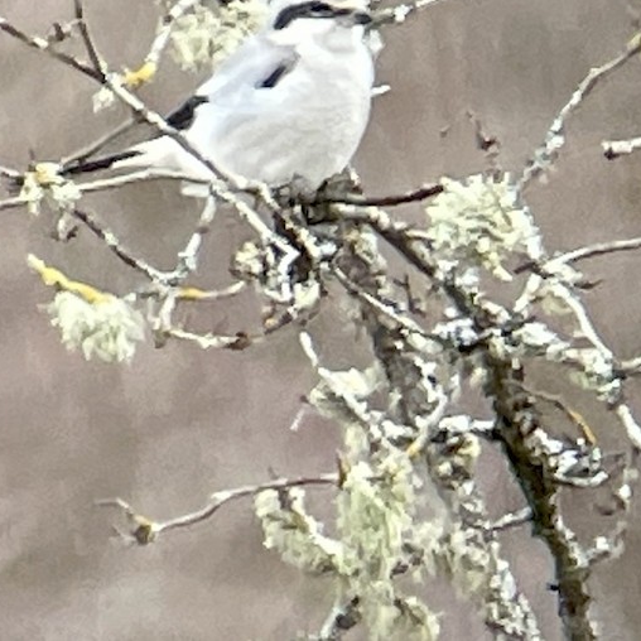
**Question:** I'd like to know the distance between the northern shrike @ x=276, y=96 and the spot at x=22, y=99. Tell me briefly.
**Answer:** ~53 cm

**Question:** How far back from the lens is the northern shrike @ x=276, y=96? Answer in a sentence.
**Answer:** That's 189 cm.

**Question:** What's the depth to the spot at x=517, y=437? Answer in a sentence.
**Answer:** It's about 151 cm away.

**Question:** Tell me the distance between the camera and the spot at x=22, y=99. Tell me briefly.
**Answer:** Roughly 237 cm from the viewpoint.

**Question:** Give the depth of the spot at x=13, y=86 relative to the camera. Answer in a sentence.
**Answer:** The depth is 237 cm.

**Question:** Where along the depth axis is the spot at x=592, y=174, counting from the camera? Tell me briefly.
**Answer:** Estimated at 244 cm.

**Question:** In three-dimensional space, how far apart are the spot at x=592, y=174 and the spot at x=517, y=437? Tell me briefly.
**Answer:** roughly 95 cm

